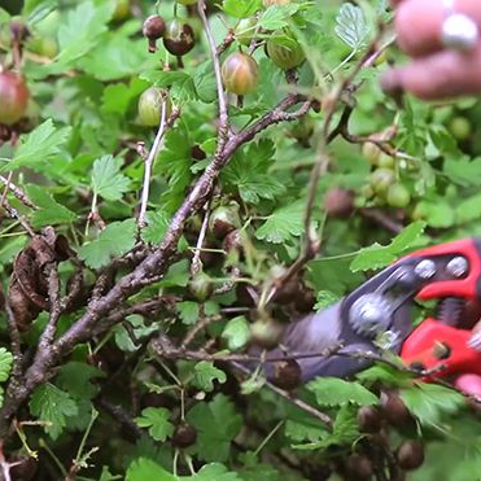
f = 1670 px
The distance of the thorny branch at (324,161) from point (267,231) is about 12 centimeters.
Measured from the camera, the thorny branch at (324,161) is 67 centimeters away.
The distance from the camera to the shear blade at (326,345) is 79 centimeters.
